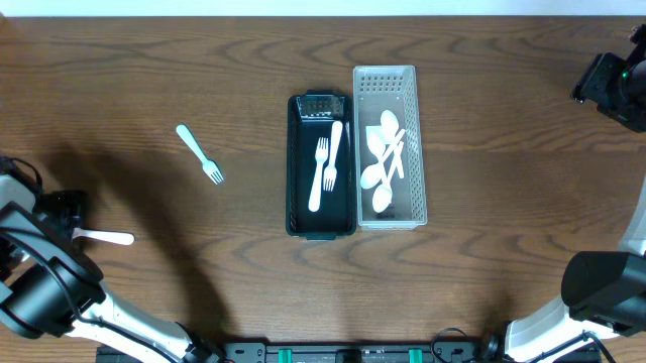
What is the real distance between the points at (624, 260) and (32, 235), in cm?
58.1
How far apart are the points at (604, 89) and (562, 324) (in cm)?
31.8
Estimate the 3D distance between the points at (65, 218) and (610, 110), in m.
0.866
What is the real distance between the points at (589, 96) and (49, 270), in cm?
69.7
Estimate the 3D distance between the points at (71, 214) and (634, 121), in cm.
90.2
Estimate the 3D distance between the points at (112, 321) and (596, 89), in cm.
69.1
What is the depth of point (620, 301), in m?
0.450
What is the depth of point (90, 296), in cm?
51.3
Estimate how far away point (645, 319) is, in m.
0.467
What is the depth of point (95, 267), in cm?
53.7
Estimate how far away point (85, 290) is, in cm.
50.5
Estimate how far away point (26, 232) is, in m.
0.481
